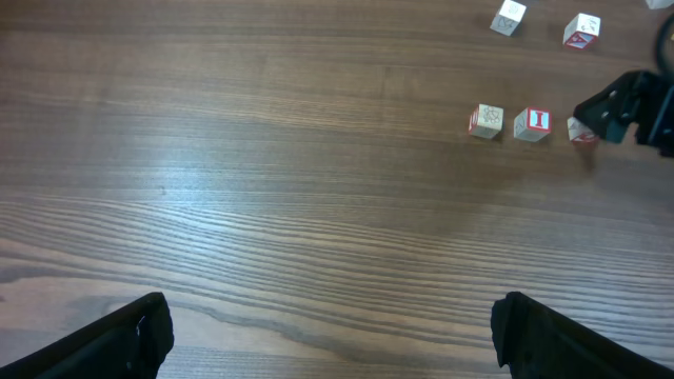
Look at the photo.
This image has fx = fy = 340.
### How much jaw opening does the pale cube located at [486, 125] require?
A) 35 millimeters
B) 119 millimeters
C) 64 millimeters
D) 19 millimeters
A) 35 millimeters

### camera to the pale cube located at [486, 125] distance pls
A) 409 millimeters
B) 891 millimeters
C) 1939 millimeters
A) 409 millimeters

